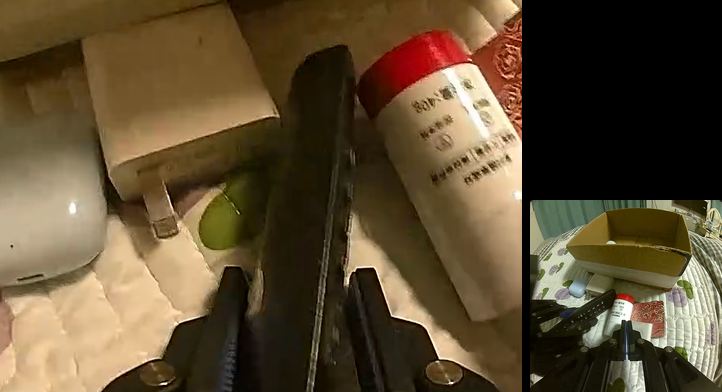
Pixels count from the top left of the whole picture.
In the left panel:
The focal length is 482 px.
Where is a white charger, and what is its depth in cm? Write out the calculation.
Pixel: (177, 96)
Edges: (101, 143), (270, 98)
Size in the image = √((270 - 101)² + (143 - 98)²) = 175 px
Physical size ≈ 4.6 cm
Depth = focal length · physical size / size in the image = 482 · 4.6 / 175 = 12.7 cm
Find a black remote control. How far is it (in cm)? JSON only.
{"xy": [309, 190], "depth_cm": 10.4}
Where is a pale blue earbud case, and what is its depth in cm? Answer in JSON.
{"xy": [28, 206], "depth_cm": 11.1}
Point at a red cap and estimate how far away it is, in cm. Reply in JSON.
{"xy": [416, 64], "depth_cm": 11.7}
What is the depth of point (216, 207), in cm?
13.2
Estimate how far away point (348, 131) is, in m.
0.113
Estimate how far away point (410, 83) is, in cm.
11.7
